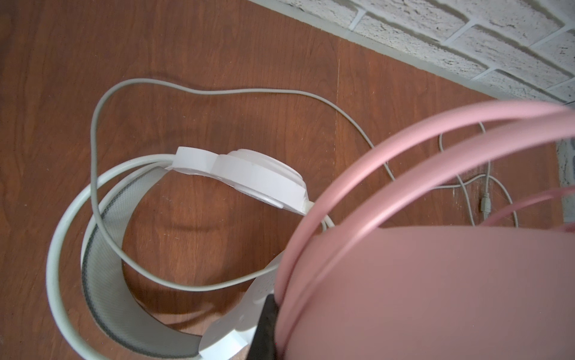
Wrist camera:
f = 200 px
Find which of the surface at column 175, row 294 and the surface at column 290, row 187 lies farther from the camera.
The surface at column 175, row 294, it's more distant.

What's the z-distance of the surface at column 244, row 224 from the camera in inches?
9.6 inches, roughly.

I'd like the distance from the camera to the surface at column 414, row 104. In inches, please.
The camera is 13.8 inches from the surface at column 414, row 104.

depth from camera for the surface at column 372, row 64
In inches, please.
Close to 13.0 inches.

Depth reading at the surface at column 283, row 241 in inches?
That's 10.1 inches.

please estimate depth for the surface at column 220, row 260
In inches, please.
Depth: 9.1 inches.

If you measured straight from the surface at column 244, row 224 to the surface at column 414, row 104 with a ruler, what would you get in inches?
Around 13.5 inches.

